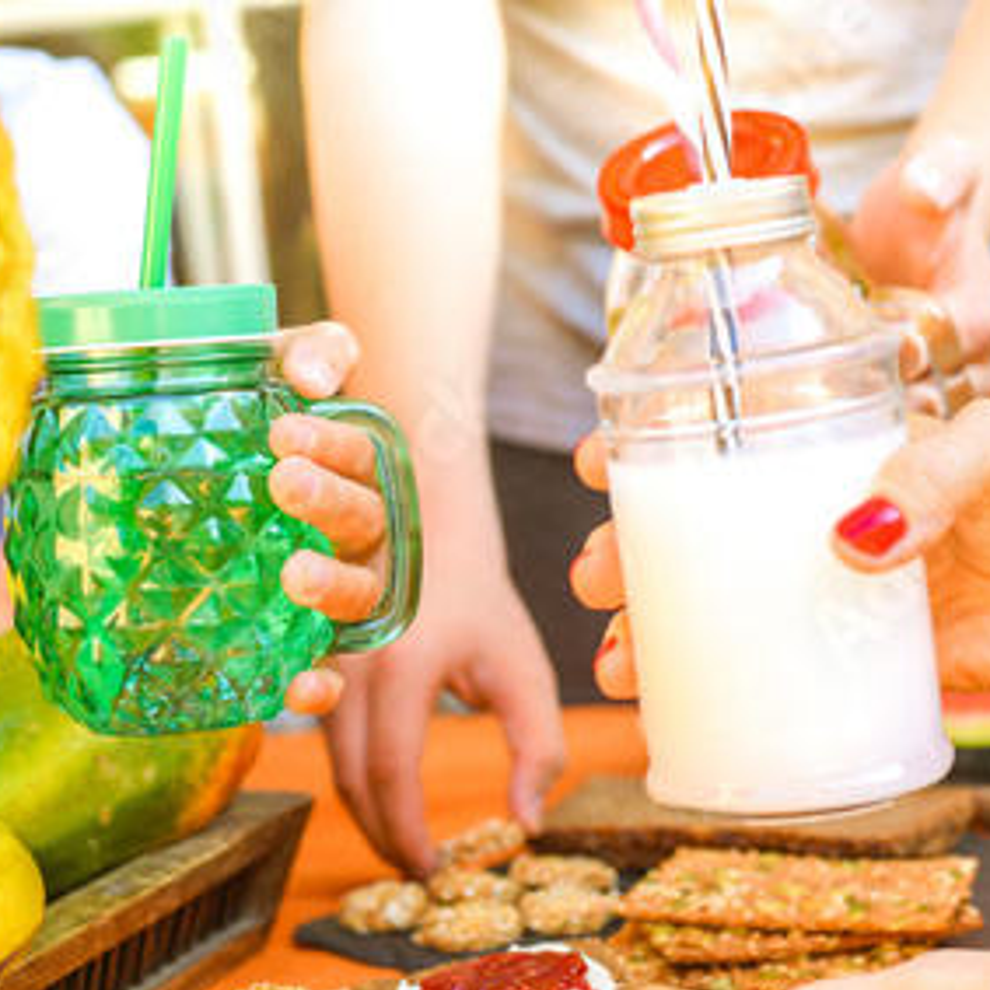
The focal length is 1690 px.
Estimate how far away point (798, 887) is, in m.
1.104
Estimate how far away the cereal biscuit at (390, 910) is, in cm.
119.2
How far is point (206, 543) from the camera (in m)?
0.674
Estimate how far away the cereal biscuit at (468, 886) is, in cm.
122.1
